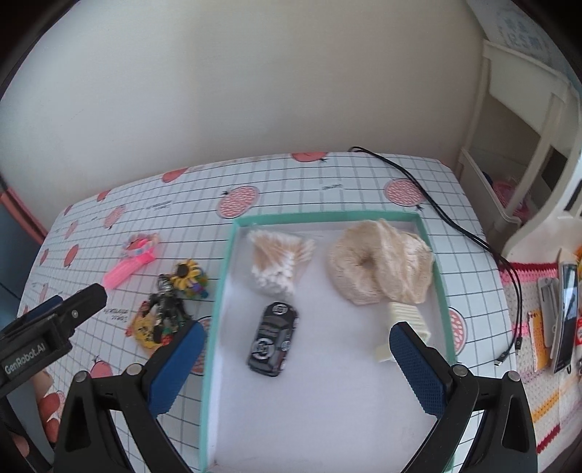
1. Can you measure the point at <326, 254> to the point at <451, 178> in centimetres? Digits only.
27.2
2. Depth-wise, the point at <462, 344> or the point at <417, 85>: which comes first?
point at <462, 344>
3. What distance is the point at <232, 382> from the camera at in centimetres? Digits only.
18.3
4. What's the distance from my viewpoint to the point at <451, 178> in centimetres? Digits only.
29.0
